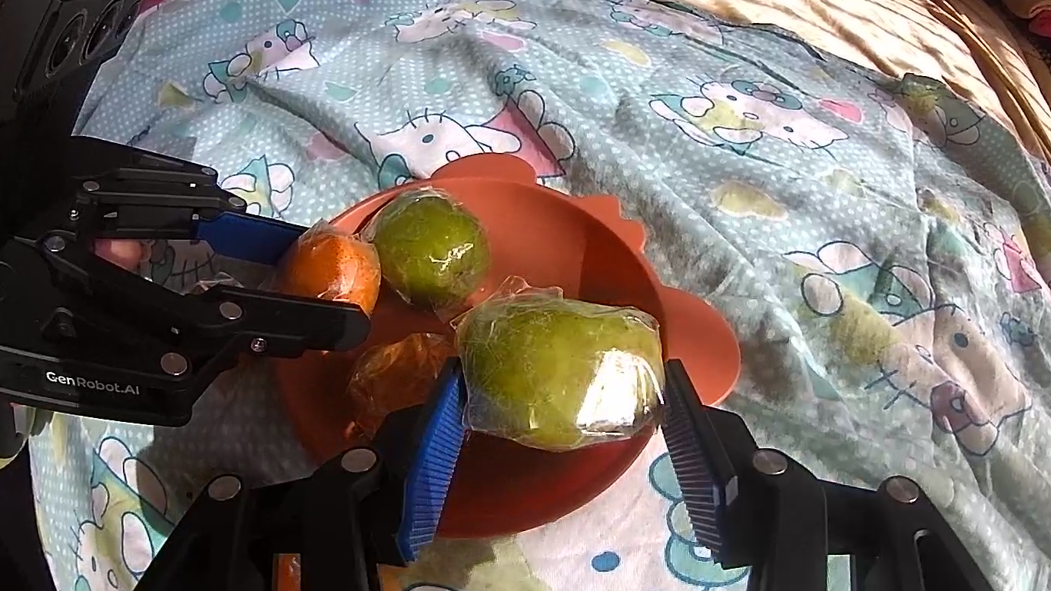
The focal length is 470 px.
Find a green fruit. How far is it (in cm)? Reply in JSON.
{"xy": [434, 251], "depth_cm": 16.5}
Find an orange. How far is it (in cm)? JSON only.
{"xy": [331, 265], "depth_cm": 14.4}
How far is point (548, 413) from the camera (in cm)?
9.5
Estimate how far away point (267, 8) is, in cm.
30.5
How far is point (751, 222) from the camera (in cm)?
20.0
